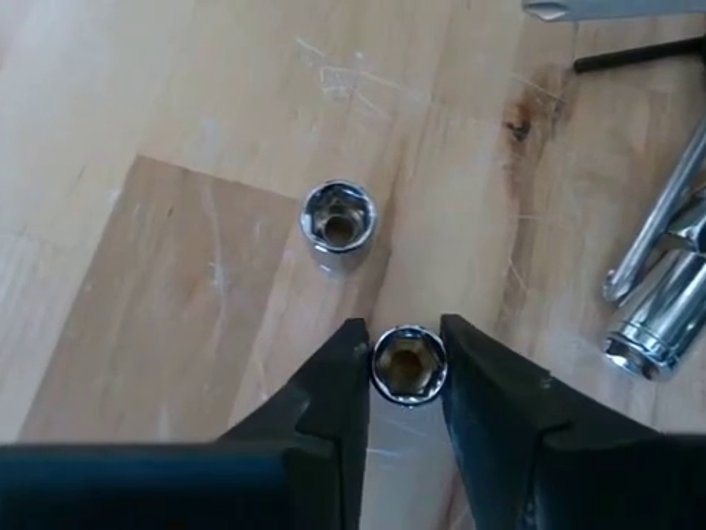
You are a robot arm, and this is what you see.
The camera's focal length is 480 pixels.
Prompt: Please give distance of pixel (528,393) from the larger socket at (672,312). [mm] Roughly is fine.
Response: ~54 mm

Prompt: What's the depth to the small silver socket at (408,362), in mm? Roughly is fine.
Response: ~93 mm

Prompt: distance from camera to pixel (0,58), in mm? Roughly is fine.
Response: ~125 mm

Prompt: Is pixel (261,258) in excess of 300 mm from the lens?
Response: No

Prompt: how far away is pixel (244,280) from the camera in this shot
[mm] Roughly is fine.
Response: ~114 mm

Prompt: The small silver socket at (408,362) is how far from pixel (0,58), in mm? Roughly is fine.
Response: ~132 mm

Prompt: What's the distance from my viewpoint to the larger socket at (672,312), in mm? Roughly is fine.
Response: ~101 mm

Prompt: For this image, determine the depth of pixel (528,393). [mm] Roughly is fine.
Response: ~70 mm

